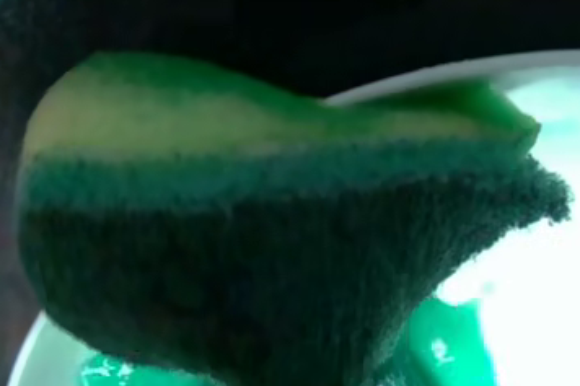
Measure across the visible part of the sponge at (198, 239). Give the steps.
Real size ≈ 7.2 cm
Edges: (18, 224), (461, 263)
Apparent size = sqrt((461 - 18)^2 + (263 - 224)^2) = 445 px
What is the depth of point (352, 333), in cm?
7.9
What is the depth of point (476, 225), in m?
0.084
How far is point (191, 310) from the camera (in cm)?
8.1
